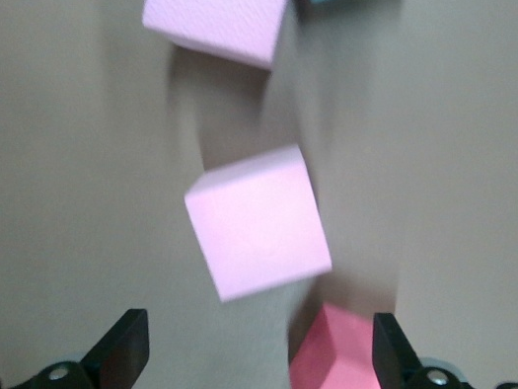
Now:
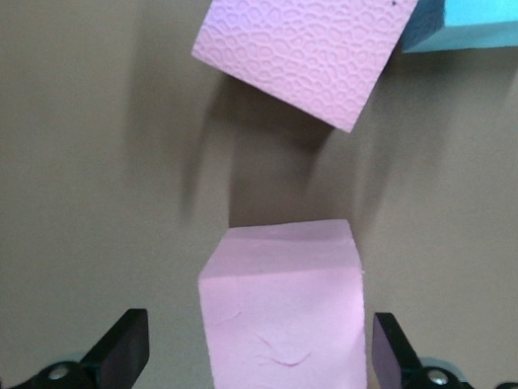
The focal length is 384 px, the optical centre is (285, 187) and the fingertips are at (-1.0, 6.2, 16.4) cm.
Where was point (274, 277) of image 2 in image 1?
[241, 183]
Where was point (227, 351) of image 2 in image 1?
[218, 252]
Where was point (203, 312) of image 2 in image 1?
[193, 224]
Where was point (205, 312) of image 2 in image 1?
[195, 222]
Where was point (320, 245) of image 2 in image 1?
[273, 157]
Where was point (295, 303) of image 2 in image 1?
[261, 203]
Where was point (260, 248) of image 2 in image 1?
[229, 171]
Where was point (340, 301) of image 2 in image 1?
[295, 194]
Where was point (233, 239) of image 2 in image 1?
[208, 174]
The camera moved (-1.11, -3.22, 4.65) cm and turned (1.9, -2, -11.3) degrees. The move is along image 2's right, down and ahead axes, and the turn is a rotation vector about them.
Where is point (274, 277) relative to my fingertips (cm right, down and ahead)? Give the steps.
In image 1: (241, 183)
Lens distortion: small
Corrected for the turn = (241, 183) rotated by (-1.9, 2, 11.3) degrees = (255, 188)
Shift in y = 188 - 277 = -89 px
Pixels from centre = 188 - 187 = 1 px
Depth = (focal length * move down - pixels from centre * move ahead) / shift = (384 * (-3.22) - 1 * 4.65) / (-89) = (-1236.48 - 4.65) / (-89) = -1241.13 / (-89) = 13.9 cm
Right of the camera = (x - centre x) * depth / focal length = (274 - 285) * 13.9 / 384 = -0.4 cm
Down from the camera = (y - centre y) * depth / focal length = (277 - 187) * 13.9 / 384 = 3.3 cm
From the fingertips = (right, down, depth) - fingertips = (-0.4, 3.3, 13.9) - (-1.0, 6.2, 16.4) = (0.6, -2.9, -2.5) cm
Would closing now pinch that exact spot? no
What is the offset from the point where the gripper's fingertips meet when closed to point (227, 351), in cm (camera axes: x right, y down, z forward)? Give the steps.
In image 1: (218, 252)
Lens distortion: small
Corrected for the turn = (218, 252) rotated by (-1.9, 2, 11.3) degrees = (219, 252)
Shift in y = 252 - 351 = -99 px
Pixels from centre = 252 - 187 = 65 px
Depth = (focal length * move down - pixels from centre * move ahead) / shift = (384 * (-3.22) - 65 * 4.65) / (-99) = (-1236.48 - 302.25) / (-99) = -1538.73 / (-99) = 15.5 cm
Right of the camera = (x - centre x) * depth / focal length = (227 - 285) * 15.5 / 384 = -2.3 cm
Down from the camera = (y - centre y) * depth / focal length = (351 - 187) * 15.5 / 384 = 6.6 cm
From the fingertips = (right, down, depth) - fingertips = (-2.3, 6.6, 15.5) - (-1.0, 6.2, 16.4) = (-1.3, 0.4, -0.9) cm
Would closing now pinch that exact spot? yes
